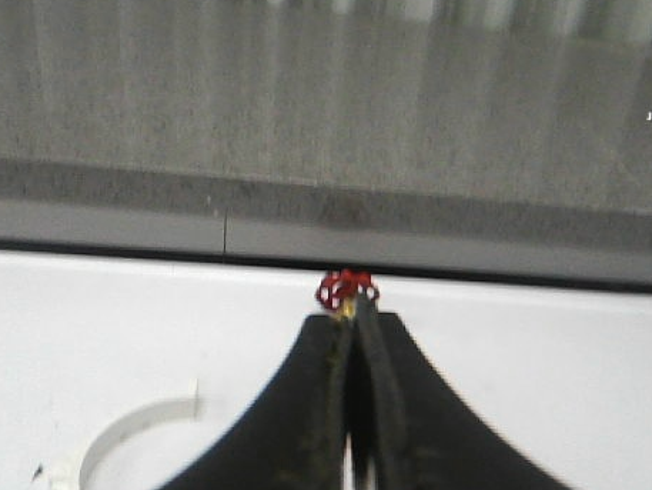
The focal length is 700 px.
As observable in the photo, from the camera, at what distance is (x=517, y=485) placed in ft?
0.233

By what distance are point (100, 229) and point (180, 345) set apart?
149mm

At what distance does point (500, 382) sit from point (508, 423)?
41 mm

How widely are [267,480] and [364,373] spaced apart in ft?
0.130

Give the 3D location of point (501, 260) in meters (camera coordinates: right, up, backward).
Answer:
(0.161, -0.014, -0.638)

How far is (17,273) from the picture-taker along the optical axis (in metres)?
0.601

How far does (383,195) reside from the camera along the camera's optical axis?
22.97 inches

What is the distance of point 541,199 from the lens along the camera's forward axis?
586 mm

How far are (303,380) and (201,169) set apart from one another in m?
0.499

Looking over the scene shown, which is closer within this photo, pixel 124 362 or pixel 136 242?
pixel 124 362

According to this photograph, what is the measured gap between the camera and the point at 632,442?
0.497 meters

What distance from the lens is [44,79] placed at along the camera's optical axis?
72.0 cm

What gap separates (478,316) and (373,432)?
0.525 meters

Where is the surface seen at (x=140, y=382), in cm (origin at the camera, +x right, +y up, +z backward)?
(-13.1, -9.6, -50.9)

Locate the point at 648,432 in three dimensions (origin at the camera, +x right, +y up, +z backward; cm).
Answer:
(23.0, -13.3, -50.6)

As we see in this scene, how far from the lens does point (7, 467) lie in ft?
1.449

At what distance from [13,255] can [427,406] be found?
60.6 cm

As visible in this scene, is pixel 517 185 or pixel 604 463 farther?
pixel 517 185

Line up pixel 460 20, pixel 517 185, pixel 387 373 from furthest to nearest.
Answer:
1. pixel 460 20
2. pixel 517 185
3. pixel 387 373

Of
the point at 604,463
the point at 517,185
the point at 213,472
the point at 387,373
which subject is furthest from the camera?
the point at 517,185

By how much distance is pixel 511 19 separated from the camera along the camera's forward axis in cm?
109.2

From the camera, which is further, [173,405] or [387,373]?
[173,405]

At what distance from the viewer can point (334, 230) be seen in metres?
0.618
